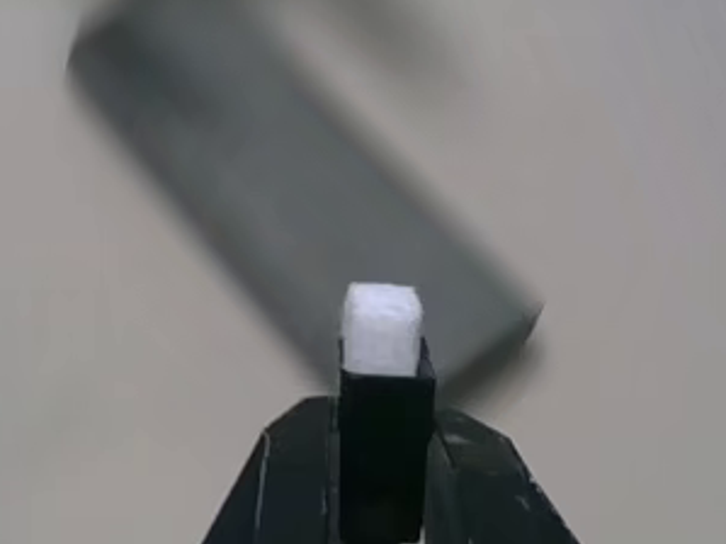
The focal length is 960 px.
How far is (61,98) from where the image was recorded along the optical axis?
296 mm

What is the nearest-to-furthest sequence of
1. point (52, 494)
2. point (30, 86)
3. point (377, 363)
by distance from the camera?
point (377, 363), point (52, 494), point (30, 86)

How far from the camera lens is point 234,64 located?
0.28m

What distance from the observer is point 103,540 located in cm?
23.1

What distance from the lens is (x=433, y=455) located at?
116 millimetres

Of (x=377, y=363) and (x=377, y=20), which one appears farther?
(x=377, y=20)

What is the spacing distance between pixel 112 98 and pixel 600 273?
0.15 m

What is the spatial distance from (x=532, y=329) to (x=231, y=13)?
130 millimetres

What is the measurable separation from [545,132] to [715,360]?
88mm

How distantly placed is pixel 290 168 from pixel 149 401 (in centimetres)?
7.3

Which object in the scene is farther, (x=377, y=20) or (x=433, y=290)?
(x=377, y=20)

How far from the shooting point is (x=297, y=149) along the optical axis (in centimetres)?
26.7

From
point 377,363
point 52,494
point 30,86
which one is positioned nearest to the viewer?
point 377,363

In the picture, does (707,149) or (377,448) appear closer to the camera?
(377,448)

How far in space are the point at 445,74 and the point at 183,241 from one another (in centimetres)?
10.6

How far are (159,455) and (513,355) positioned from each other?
10.1cm

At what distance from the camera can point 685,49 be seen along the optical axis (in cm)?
34.2

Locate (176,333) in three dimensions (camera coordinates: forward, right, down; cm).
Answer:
(26.2, -5.2, 1.7)

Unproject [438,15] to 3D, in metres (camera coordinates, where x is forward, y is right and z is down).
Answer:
(0.334, 0.024, -0.085)

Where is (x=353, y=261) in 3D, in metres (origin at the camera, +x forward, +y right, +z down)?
(0.251, -0.003, -0.003)

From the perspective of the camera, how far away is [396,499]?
117 millimetres

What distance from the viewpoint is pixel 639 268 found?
0.29 meters

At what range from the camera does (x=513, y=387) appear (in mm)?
269
